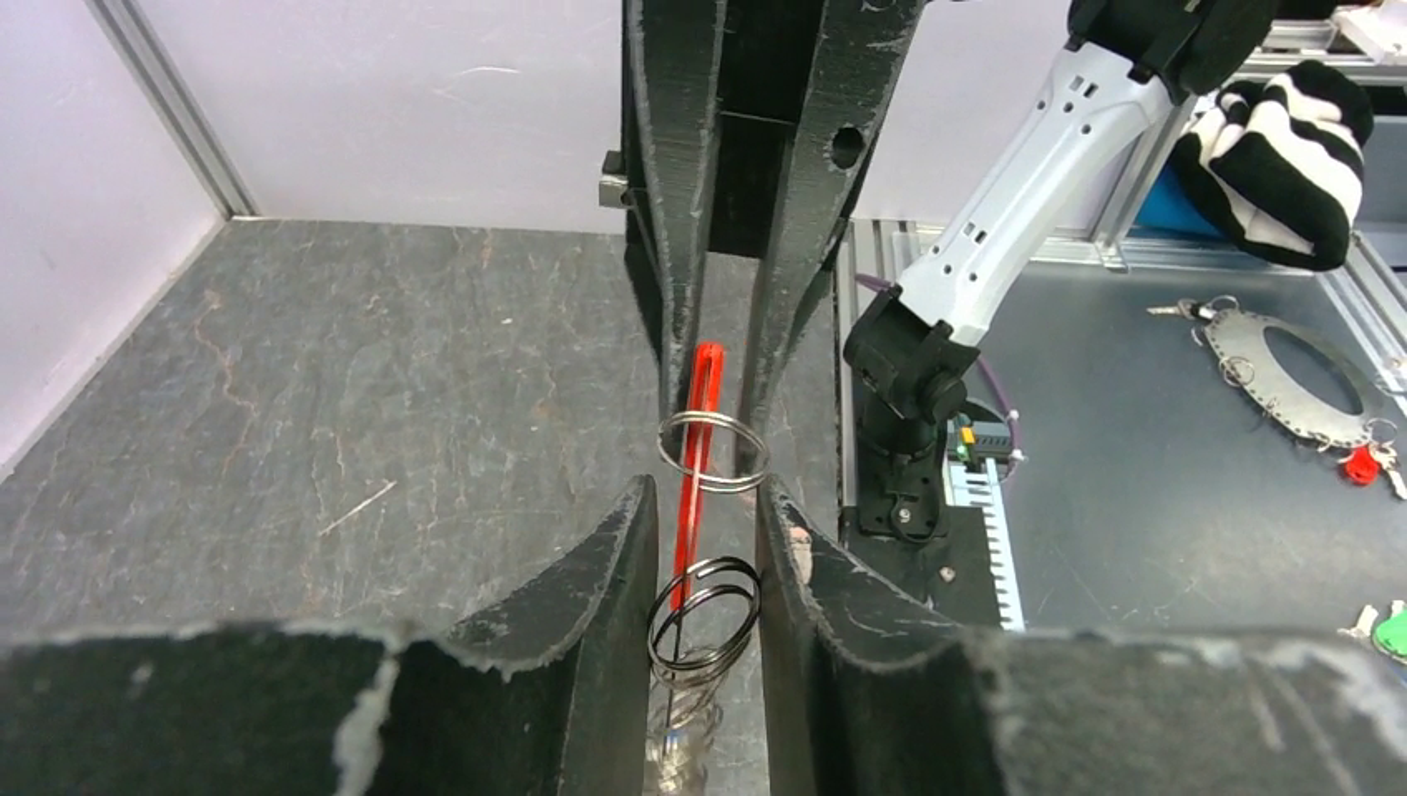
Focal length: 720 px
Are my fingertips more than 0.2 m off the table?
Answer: Yes.
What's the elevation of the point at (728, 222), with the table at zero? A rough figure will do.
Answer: 0.37 m.
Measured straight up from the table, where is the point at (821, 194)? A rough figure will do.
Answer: 0.40 m.
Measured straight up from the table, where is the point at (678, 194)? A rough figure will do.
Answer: 0.40 m.
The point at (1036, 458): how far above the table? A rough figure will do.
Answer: 0.00 m.
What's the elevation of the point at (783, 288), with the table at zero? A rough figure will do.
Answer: 0.39 m.
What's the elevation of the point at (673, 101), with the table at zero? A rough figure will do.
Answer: 0.42 m.
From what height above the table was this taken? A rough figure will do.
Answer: 0.50 m.
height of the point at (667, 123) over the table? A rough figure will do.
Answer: 0.42 m.
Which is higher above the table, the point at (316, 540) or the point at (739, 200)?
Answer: The point at (739, 200).
